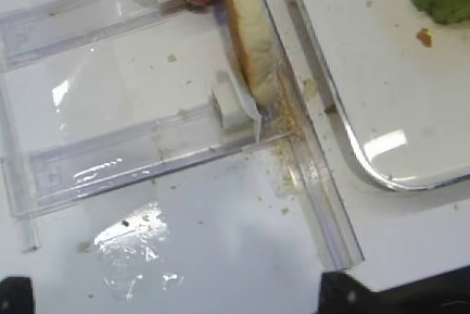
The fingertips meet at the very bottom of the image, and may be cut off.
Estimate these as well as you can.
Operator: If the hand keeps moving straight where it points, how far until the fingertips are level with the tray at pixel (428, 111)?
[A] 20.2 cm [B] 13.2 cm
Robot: A
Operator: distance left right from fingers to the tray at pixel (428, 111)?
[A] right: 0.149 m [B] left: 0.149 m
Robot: A
